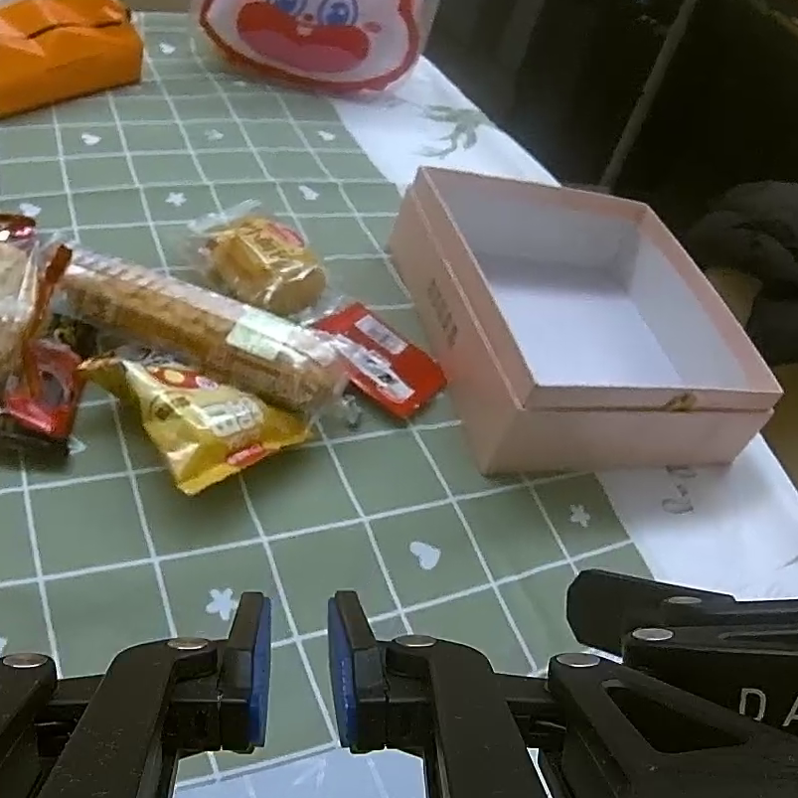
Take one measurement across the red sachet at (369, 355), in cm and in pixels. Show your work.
True size ≈ 7.8 cm
Opposite edges: (321, 316), (427, 403)
Size in pixels = √((427 − 321)² + (403 − 316)²) = 137 px
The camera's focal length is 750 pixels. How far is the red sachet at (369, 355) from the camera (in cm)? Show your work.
Distance = focal length × true size / size in pixels = 750 × 7.8 / 137 = 42.7 cm
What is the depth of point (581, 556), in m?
0.362
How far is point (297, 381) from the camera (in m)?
0.346
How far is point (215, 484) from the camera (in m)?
0.348
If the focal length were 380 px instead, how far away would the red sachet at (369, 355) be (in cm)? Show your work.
Distance = focal length × true size / size in pixels = 380 × 7.8 / 137 = 21.6 cm
